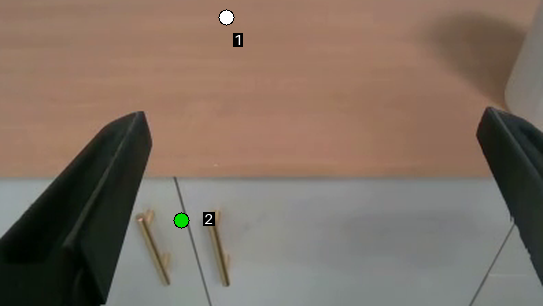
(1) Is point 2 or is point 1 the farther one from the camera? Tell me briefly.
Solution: Point 1 is more distant.
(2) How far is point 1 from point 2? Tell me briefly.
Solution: Around 0.340 m.
